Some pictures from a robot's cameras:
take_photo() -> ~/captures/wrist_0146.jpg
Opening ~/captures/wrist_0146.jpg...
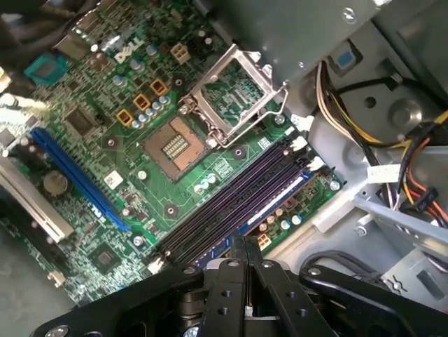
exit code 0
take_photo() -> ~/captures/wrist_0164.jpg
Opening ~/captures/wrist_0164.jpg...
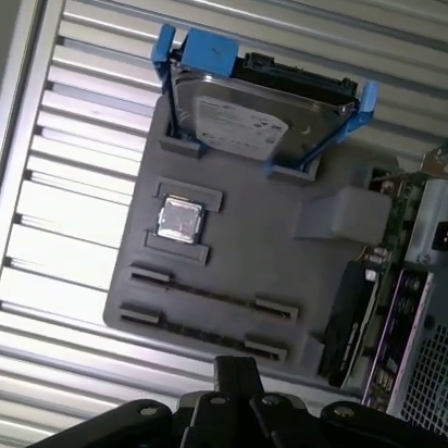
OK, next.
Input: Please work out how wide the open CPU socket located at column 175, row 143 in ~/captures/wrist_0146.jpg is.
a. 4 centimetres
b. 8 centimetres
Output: a. 4 centimetres
